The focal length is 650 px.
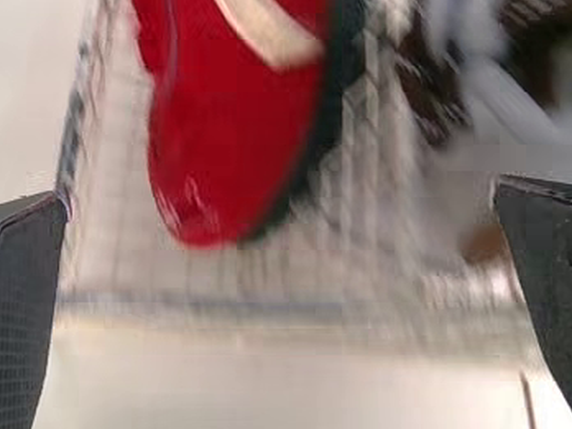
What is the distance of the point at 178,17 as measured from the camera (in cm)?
15.4

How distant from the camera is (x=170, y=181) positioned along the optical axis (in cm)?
17.7

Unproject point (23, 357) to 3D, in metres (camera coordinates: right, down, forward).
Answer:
(-0.033, 0.018, 0.080)

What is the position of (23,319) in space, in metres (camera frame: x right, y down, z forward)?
(-0.033, 0.013, 0.080)

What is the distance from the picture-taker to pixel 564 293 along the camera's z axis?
0.281 ft

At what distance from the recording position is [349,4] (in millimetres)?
136

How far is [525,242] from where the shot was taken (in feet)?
0.32

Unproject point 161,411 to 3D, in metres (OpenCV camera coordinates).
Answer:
(-0.046, 0.072, 0.238)

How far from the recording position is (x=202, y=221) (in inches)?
7.03

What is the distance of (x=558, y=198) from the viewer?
8.8 cm

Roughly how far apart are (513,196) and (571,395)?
0.03 metres

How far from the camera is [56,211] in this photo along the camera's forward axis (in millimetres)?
96

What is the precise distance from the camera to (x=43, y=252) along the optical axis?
0.09 meters
